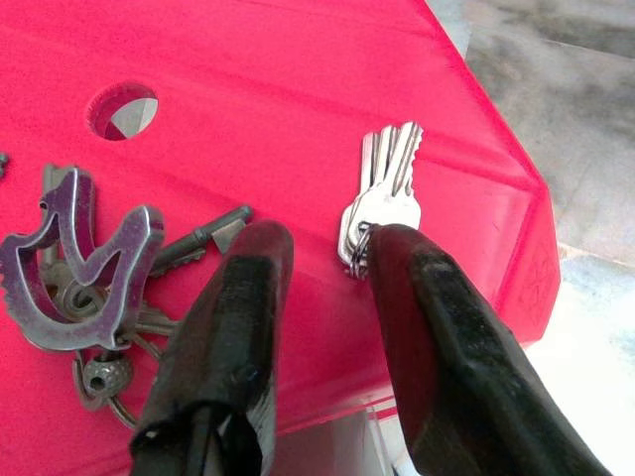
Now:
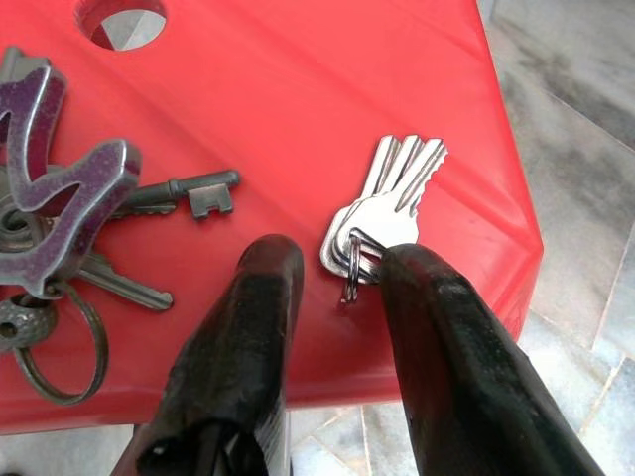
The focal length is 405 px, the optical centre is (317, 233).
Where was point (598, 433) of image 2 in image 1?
out of view
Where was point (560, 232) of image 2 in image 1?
[602, 170]
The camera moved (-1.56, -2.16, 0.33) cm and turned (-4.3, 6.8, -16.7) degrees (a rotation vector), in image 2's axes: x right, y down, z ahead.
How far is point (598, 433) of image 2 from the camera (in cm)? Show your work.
Same point in image 1: out of view, so can't triangulate
Estimated depth ≈ 51.1 cm
